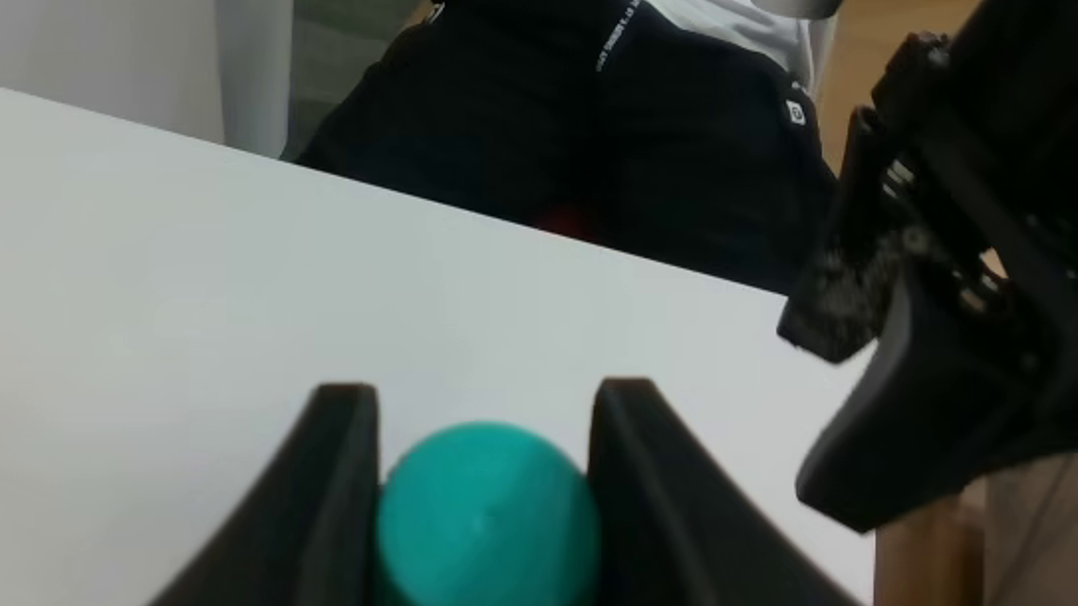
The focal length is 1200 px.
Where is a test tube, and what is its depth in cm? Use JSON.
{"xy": [487, 543], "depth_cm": 11.0}
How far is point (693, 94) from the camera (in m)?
0.904
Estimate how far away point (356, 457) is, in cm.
10.4
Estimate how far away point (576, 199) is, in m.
0.934
